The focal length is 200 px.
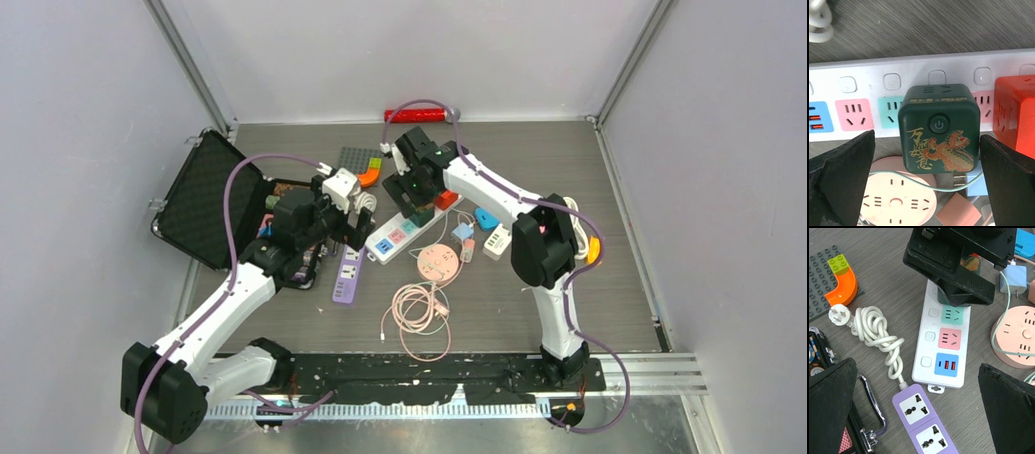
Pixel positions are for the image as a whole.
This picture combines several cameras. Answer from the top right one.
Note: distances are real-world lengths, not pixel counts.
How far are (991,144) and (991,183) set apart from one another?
2.2cm

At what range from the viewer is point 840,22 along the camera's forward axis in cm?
20.0

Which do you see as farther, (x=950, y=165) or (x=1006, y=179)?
(x=950, y=165)

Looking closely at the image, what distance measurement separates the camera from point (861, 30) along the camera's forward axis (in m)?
0.202

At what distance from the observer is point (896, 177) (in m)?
0.237

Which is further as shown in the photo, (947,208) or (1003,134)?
(947,208)

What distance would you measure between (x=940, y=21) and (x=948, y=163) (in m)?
0.134

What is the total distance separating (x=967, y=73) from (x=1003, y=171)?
110 mm

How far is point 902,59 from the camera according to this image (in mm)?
185

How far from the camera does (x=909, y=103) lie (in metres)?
0.142

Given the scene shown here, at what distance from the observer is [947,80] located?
0.189m

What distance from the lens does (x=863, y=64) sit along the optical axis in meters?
0.187

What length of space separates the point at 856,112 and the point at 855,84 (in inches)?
1.13

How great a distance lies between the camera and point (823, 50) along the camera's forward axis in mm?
211

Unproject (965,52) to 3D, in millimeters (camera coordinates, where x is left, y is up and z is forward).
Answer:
(-44, 62, 206)

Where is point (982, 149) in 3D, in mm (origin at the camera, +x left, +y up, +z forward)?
(-41, -24, 134)

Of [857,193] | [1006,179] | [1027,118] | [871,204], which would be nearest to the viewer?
[1006,179]

